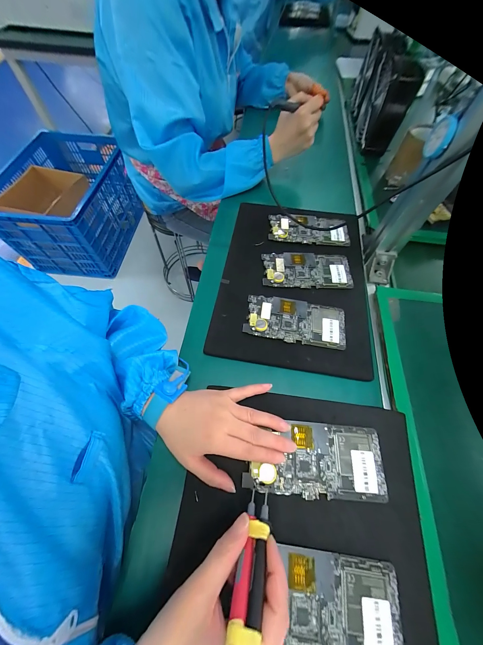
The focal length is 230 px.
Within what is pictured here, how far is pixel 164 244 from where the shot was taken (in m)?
1.116

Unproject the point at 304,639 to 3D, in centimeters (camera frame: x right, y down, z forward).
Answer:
(5.4, 27.2, 20.0)

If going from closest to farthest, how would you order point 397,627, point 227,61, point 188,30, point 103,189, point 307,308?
point 397,627 < point 307,308 < point 188,30 < point 227,61 < point 103,189

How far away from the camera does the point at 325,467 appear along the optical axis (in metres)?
0.260

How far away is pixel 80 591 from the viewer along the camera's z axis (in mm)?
180

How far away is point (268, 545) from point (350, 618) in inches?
4.65

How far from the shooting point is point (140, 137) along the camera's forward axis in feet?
1.531

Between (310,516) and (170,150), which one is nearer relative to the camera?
(310,516)

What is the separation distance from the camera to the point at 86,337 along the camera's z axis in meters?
0.244

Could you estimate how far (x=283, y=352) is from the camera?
344 mm

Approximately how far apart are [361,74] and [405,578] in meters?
0.971

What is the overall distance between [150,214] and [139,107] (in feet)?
1.343

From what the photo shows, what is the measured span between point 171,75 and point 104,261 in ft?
3.210

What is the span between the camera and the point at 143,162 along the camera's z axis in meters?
0.641

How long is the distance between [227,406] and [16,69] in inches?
77.33

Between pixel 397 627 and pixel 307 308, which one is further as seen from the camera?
pixel 307 308

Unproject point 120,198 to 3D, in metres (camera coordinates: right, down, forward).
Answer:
(-0.690, -0.709, 1.329)

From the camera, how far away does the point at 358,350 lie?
348 mm

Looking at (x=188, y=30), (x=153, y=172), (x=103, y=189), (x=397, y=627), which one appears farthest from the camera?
(x=103, y=189)

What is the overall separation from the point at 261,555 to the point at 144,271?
1.290 meters

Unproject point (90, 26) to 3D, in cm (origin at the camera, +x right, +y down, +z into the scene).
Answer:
(-54.8, -107.4, 84.4)

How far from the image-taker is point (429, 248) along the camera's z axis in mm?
451
